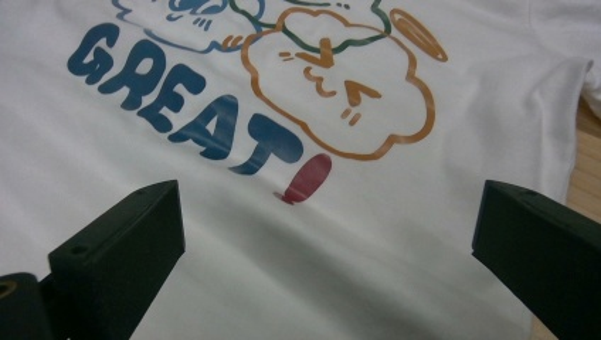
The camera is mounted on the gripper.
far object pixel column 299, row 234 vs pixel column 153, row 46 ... pixel column 153, row 46
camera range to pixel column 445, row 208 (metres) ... 0.129
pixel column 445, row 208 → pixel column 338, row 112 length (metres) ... 0.064
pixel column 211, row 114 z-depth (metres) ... 0.146
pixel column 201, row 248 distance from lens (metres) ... 0.120
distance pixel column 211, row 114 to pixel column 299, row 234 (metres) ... 0.071
